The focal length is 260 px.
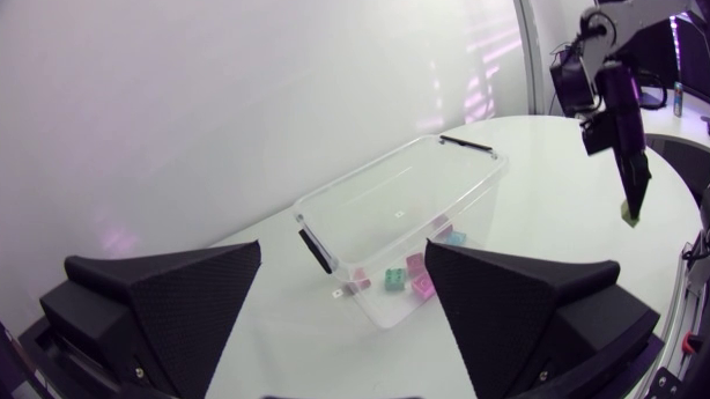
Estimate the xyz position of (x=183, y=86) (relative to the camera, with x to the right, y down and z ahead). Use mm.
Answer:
(-427, -276, 505)

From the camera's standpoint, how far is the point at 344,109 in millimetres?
729

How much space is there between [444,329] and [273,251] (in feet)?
1.376

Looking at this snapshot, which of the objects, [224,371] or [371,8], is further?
[371,8]

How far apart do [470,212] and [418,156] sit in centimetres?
17.1

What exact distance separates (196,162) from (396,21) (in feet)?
2.403

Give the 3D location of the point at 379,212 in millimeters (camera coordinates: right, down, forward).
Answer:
(43, 22, 455)

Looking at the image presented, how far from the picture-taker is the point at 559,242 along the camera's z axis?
0.367 meters

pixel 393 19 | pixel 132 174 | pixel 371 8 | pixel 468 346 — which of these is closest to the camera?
pixel 468 346

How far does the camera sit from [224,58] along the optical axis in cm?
52.8

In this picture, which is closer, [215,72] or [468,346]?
[468,346]

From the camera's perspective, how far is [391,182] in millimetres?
449

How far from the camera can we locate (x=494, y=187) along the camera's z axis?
13.40 inches

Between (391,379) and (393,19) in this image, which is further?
(393,19)

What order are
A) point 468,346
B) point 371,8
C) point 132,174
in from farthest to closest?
1. point 371,8
2. point 132,174
3. point 468,346

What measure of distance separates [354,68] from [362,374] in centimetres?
73.3

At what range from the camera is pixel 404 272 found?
30.6 cm

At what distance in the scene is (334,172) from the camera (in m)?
0.795

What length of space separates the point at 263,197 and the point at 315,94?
1.073 feet

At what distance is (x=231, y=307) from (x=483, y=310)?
0.287 ft

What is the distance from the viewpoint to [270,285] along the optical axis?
0.500 m

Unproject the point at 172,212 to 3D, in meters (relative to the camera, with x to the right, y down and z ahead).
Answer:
(-0.508, 0.045, 0.607)

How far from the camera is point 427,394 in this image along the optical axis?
0.254m
